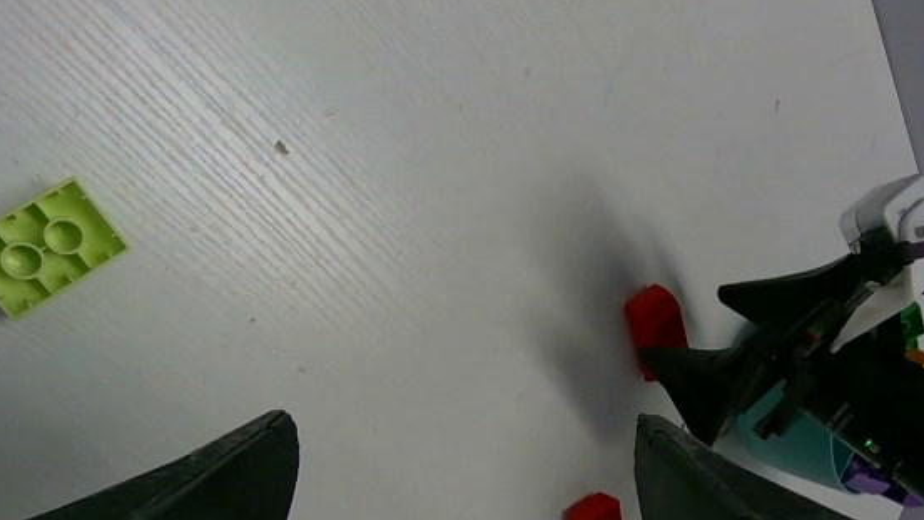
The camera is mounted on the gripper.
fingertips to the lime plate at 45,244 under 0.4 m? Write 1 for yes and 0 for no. 1
